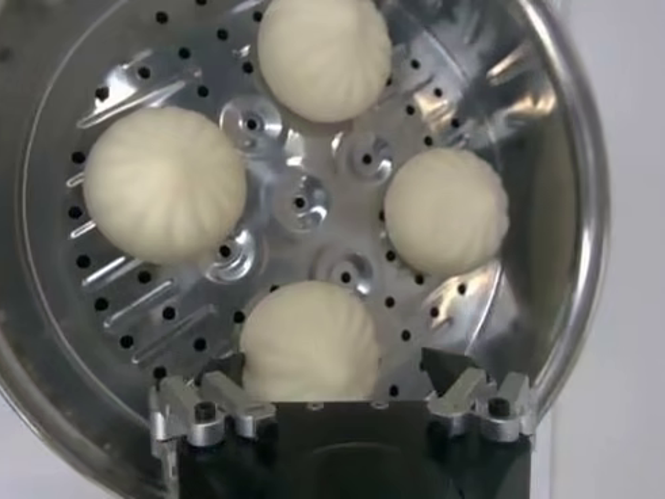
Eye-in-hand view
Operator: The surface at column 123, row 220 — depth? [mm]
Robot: ~194 millimeters.
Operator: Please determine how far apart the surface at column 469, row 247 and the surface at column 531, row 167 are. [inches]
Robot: ~2.4 inches.
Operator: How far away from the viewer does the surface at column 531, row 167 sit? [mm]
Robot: ~259 millimeters.
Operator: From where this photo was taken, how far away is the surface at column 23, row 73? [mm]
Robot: ~194 millimeters.
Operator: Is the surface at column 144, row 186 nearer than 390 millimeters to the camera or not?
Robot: Yes.
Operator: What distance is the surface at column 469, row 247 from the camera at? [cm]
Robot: ~24.9 centimeters.
